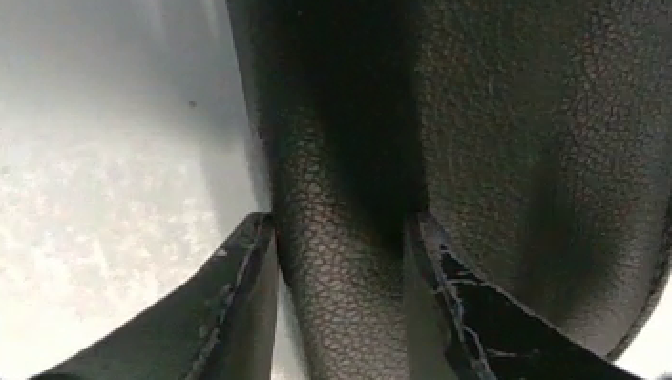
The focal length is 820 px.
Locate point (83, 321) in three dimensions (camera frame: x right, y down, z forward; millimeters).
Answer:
(-50, 26, 165)

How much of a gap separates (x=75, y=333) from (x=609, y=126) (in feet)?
0.391

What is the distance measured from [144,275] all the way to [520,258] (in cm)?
8.1

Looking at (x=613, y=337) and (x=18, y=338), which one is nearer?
(x=18, y=338)

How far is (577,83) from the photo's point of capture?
0.539ft

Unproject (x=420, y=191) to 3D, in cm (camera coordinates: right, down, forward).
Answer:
(1.6, 0.0, 15.9)

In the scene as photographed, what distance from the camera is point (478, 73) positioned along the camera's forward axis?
15.1 centimetres

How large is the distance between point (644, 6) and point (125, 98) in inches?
4.07

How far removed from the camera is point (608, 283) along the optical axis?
0.668 feet

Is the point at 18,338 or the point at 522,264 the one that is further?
the point at 522,264

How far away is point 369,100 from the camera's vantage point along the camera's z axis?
0.144 metres

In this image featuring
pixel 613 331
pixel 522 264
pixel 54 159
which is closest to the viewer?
pixel 54 159

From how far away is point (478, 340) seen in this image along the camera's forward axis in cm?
9.0

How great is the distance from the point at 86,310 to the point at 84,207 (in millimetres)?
25

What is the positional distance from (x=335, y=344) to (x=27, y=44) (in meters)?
0.085

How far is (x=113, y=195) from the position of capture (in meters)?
0.152

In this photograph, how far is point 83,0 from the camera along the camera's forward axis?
0.129 metres

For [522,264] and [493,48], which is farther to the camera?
[522,264]

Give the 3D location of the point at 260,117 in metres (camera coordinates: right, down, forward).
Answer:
(-0.013, -0.013, 0.142)

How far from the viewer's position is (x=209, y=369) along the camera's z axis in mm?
83

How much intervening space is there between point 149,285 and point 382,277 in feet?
0.154

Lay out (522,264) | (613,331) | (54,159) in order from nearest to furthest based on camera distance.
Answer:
(54,159)
(522,264)
(613,331)

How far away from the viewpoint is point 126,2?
0.433ft
